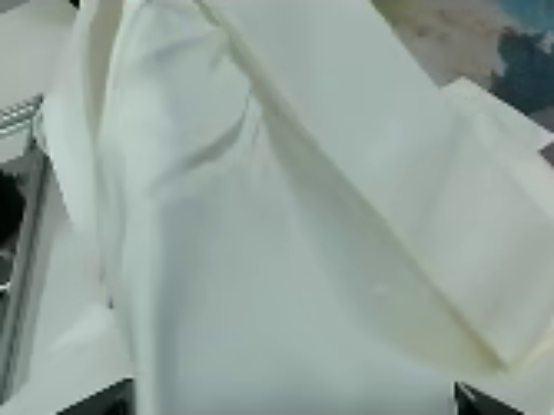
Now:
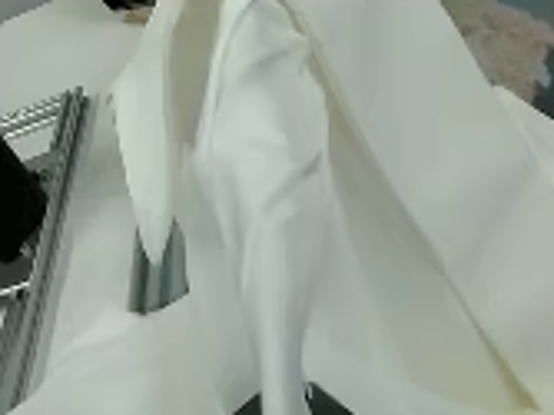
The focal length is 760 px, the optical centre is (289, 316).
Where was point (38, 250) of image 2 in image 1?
[18, 253]
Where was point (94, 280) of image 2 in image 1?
[74, 280]
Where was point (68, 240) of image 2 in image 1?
[46, 241]
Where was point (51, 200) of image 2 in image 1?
[28, 203]
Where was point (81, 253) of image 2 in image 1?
[60, 254]
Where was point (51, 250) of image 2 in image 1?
[30, 252]
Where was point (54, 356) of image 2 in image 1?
[37, 356]
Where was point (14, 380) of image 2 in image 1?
out of view
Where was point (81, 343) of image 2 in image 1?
[63, 342]
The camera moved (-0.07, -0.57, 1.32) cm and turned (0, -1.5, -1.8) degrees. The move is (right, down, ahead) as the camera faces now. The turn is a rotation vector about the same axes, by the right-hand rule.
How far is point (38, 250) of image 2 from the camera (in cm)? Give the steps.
In image 1: (18, 253)
Lens distortion: small
Without the rotation = (18, 253) rotated by (0, 1.5, 1.8) degrees = (42, 245)
Parallax in y = 245 − 250 = -5 px, too small to triangulate
Depth by eye ≈ 62.4 cm
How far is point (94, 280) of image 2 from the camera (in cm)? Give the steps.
In image 1: (74, 280)
Lens distortion: small
Without the rotation = (74, 280) rotated by (0, 1.5, 1.8) degrees = (97, 274)
Parallax in y = 274 − 280 = -6 px, too small to triangulate
Depth by eye ≈ 61.5 cm
